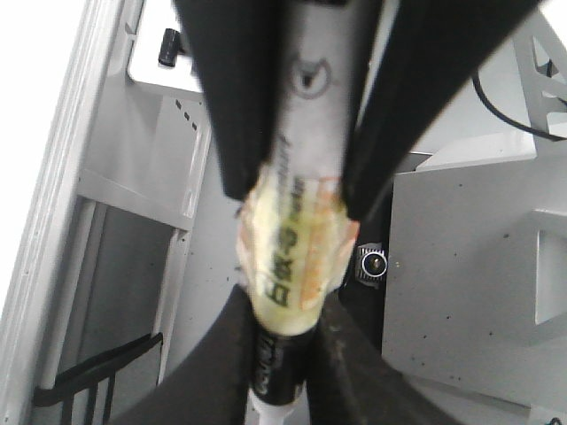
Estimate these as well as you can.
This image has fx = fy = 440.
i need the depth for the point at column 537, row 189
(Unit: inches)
20.1 inches
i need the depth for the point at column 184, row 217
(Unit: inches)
23.9 inches
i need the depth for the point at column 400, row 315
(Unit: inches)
30.1 inches
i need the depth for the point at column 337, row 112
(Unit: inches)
2.6 inches
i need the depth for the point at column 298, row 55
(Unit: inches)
2.4 inches
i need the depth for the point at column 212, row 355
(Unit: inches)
3.1 inches
